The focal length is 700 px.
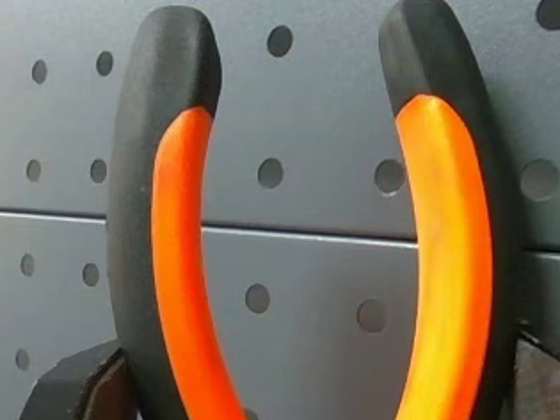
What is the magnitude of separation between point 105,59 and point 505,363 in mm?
115

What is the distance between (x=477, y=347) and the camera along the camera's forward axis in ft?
0.289

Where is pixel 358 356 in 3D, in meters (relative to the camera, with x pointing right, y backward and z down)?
(0.014, -0.122, 0.026)

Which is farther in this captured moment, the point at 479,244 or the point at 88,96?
the point at 88,96

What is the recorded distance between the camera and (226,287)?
140mm

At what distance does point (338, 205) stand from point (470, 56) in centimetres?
3.7

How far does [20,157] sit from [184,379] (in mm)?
118

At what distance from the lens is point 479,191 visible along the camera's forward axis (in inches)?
3.70

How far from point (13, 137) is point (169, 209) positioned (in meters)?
0.113

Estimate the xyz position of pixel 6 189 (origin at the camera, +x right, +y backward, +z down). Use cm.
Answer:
(-7.2, -18.4, -0.5)

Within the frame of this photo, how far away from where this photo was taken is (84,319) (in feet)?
0.537

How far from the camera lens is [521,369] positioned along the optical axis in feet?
0.305

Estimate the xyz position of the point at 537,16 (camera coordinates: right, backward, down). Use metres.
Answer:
(0.039, -0.110, -0.029)

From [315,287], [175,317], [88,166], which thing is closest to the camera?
[175,317]

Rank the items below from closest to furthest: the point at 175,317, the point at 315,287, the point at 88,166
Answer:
the point at 175,317
the point at 315,287
the point at 88,166

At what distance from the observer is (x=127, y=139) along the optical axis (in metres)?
0.089

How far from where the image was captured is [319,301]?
0.419 ft

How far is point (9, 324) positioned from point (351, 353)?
0.102m

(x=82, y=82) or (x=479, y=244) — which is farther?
(x=82, y=82)

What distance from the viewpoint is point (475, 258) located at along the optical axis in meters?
0.091

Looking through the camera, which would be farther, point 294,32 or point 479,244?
point 294,32

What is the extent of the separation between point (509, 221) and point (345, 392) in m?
0.045

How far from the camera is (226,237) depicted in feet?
0.462
